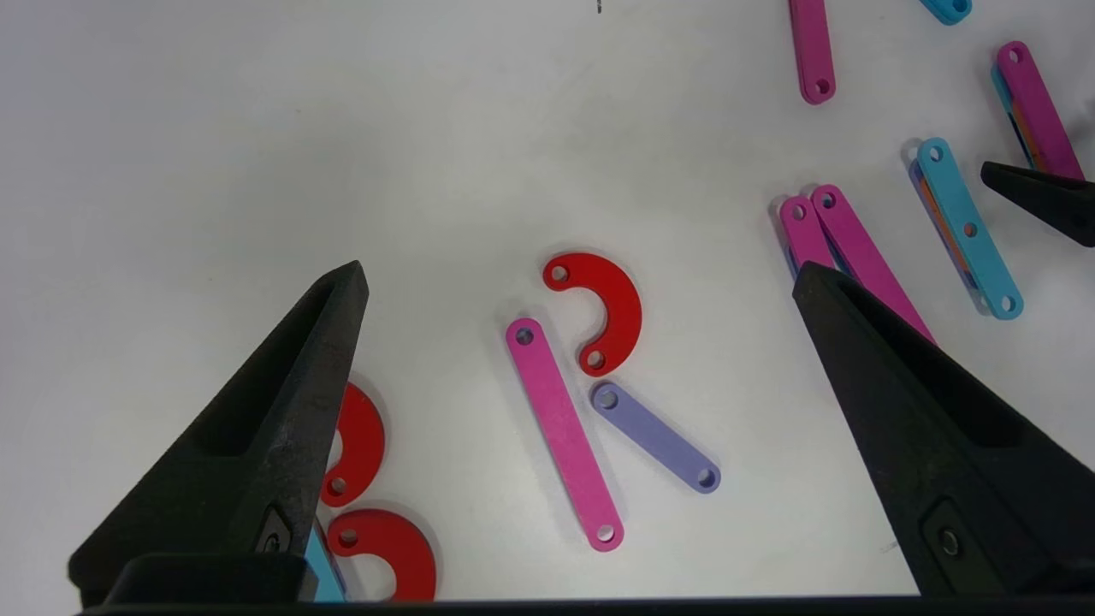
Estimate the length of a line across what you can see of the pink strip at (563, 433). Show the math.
Actual span ≈ 13.1 cm
Edges: (517, 320), (611, 549)
Apparent span = √((611 − 517)² + (549 − 320)²) = 248 px
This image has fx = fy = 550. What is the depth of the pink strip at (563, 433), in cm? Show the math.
Distance = focal length × actual span ÷ apparent span = 550 × 13.1 ÷ 248 = 29.1 cm
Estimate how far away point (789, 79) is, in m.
0.328
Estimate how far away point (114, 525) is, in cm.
6.5
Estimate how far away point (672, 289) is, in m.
0.313
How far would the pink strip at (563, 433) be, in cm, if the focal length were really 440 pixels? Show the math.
Distance = focal length × actual span ÷ apparent span = 440 × 13.1 ÷ 248 = 23.2 cm
